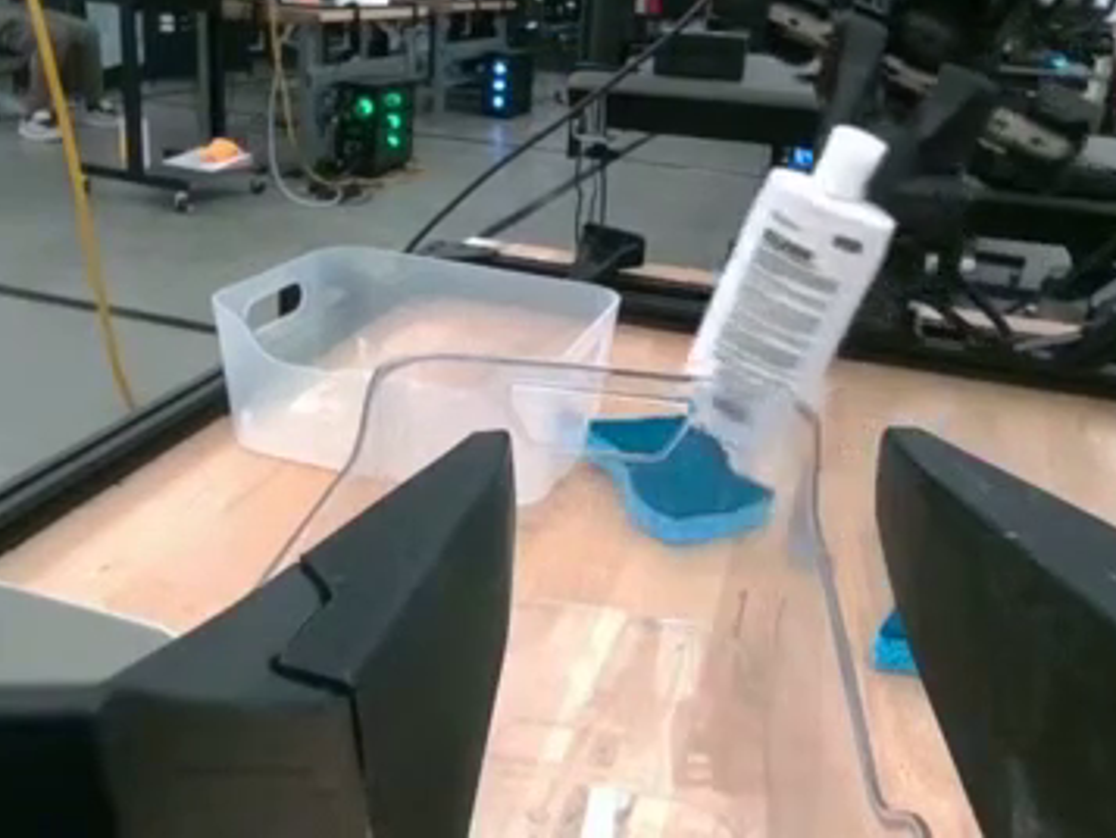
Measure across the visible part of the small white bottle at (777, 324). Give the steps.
Actual span: about 17.3 cm
Edges: (729, 438), (859, 133)
Apparent span = sqrt((859 - 729)^2 + (438 - 133)^2) = 332 px
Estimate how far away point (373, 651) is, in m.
0.06
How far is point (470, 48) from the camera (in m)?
5.44
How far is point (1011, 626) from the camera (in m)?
0.08
